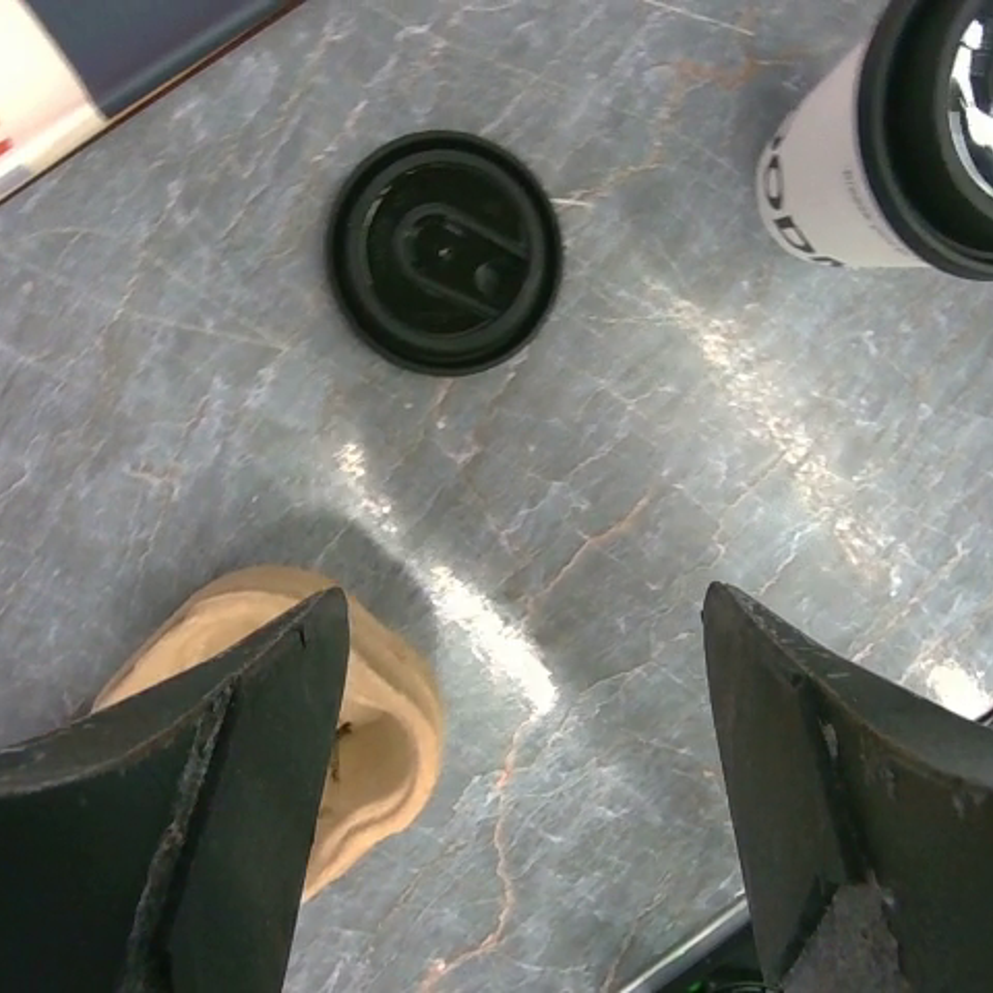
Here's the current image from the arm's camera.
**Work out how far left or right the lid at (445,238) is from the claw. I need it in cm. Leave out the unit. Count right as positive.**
-2.9

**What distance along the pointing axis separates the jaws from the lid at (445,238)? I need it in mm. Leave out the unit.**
178

